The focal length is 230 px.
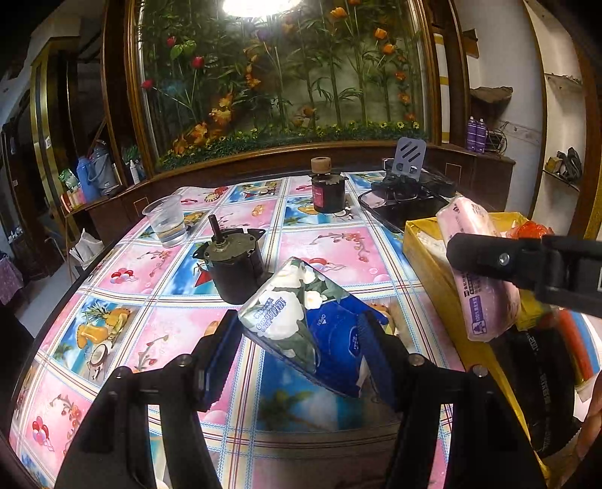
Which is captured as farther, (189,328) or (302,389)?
(189,328)

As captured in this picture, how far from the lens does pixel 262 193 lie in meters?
0.516

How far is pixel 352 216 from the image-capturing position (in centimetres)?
37.5

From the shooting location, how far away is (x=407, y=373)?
0.218 ft

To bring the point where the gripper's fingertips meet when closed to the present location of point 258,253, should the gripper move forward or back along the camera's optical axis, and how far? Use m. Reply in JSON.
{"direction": "forward", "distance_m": 0.099}

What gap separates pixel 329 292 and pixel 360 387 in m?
0.057

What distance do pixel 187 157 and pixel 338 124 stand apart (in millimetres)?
923

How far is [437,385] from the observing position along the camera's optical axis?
57 mm

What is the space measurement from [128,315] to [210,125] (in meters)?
1.249

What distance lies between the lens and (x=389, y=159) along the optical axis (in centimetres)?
55.3

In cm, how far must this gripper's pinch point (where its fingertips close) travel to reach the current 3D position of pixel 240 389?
8.9

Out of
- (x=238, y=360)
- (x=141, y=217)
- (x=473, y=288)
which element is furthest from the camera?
(x=141, y=217)

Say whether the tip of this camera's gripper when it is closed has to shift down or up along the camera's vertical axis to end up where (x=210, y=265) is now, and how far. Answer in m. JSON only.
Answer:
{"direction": "up", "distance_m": 0.023}

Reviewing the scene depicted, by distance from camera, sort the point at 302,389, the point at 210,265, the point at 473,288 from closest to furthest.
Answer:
the point at 473,288, the point at 302,389, the point at 210,265

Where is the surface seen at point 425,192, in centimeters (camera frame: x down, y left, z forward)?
(-11.4, -23.6, 37.9)

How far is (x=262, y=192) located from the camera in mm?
526

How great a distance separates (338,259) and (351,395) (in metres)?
0.189

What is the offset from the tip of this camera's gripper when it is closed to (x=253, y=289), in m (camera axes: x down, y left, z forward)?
(0.003, 0.047, 0.099)

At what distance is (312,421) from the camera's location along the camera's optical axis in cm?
12.9

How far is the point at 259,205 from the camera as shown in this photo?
454 mm

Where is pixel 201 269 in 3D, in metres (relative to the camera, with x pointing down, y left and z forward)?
(0.023, 0.133, 0.295)

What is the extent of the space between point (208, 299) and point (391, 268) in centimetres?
21.4

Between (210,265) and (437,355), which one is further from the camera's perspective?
(210,265)

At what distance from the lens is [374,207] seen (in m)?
0.396

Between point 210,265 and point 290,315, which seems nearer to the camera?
point 290,315

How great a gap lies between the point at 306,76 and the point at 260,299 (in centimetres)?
134.9

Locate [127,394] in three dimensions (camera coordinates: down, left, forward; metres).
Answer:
(0.048, 0.058, 0.051)
